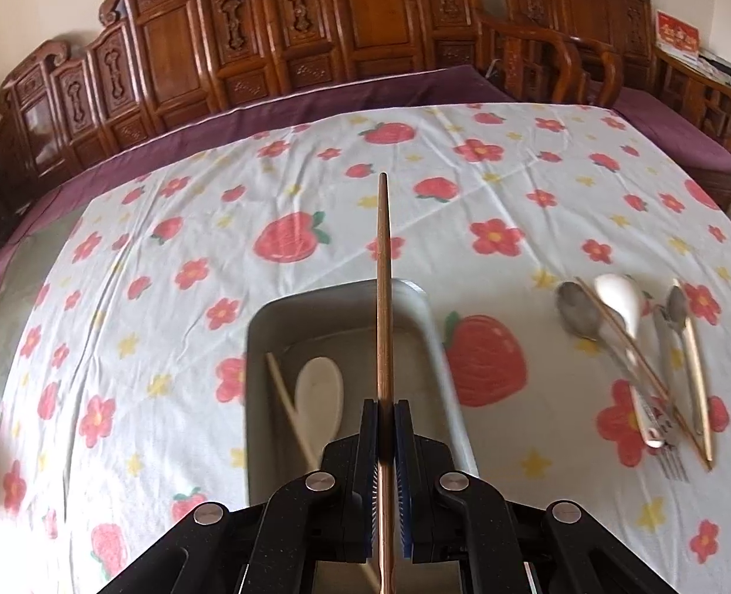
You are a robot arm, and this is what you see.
Going by depth from the camera, is pixel (530, 382) the nearer one relative to pixel (135, 82)? Reply YES or NO.
YES
Relative to the camera, is the white cloth at (211, 204) nearer than the pale chopstick at (287, 407)? Reply YES or NO.
NO
Distance between the metal fork at (674, 465) and the grey tray at (328, 296) please
Reply in plain English.
The distance is about 29.4 cm.
